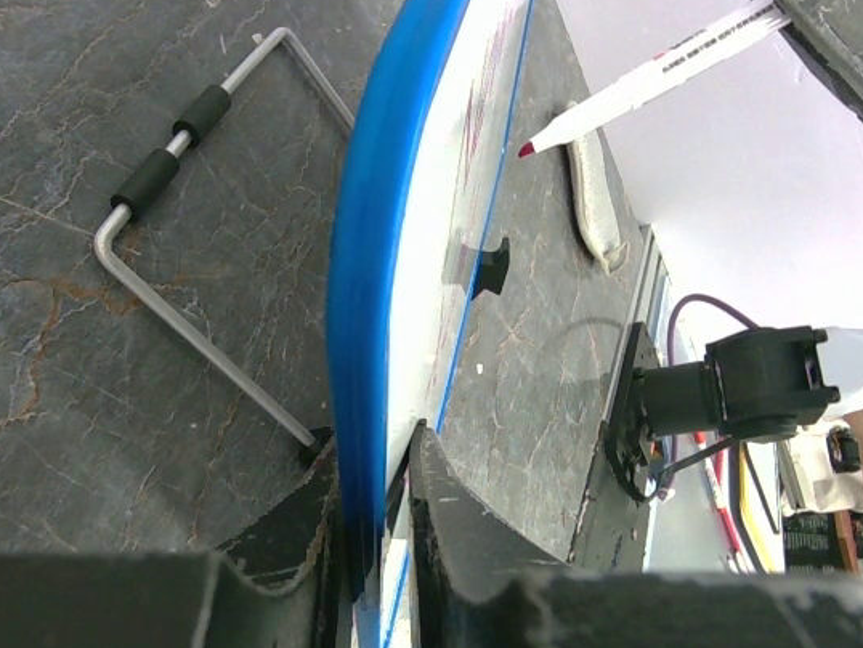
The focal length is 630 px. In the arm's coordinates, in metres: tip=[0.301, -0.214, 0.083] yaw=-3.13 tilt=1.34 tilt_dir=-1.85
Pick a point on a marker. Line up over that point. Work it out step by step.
Marker: at (759, 16)
Going straight down, the gripper lands at: (189, 479)
Error right in the picture ~ 0.051 m
Error up in the picture ~ 0.109 m
Picture right, in the arm's axes = (cos(yaw), sin(yaw)) = (cos(-3.13), sin(-3.13)) = (-1.000, -0.012)
Picture up, in the arm's axes = (-sin(yaw), cos(yaw)) = (0.012, -1.000)
Move = error right * picture right + error up * picture up = 0.051 * (-1.000, -0.012) + 0.109 * (0.012, -1.000) = (-0.050, -0.110) m
New position = tip + move = (0.301, -0.214) + (-0.050, -0.110) = (0.251, -0.324) m
Distance to move = sqrt((-0.050)**2 + (-0.110)**2) = 0.121 m
Lined up already (within 0.02 m)? 0.121 >= 0.02, so no
